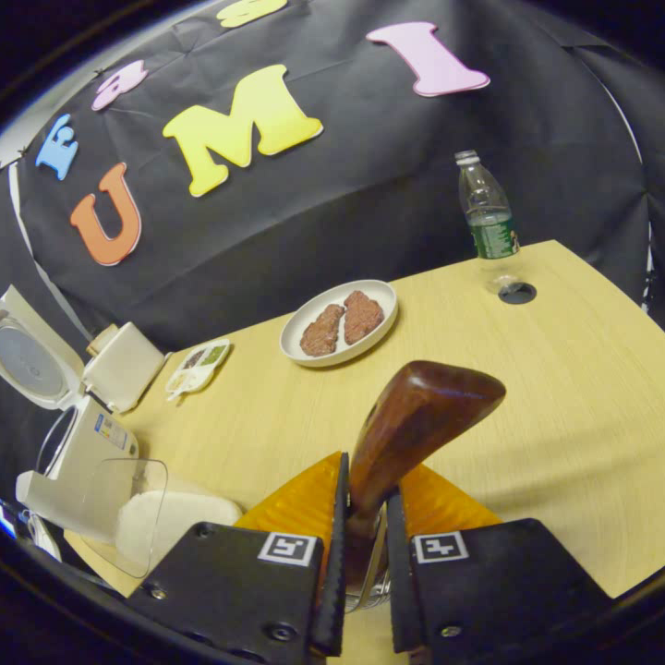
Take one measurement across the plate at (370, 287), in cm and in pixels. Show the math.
Actual span ~ 19.8 cm
Edge pixels: (283, 352), (395, 296)
Apparent span = sqrt((395 - 283)**2 + (352 - 296)**2) = 125 px
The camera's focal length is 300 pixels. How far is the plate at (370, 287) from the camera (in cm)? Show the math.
Depth = focal length * actual span / apparent span = 300 * 19.8 / 125 = 47.5 cm
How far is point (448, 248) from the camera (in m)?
0.567
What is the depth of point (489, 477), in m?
0.190
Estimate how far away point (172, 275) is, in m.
0.641
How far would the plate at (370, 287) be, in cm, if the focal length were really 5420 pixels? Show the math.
Depth = focal length * actual span / apparent span = 5420 * 19.8 / 125 = 858.5 cm
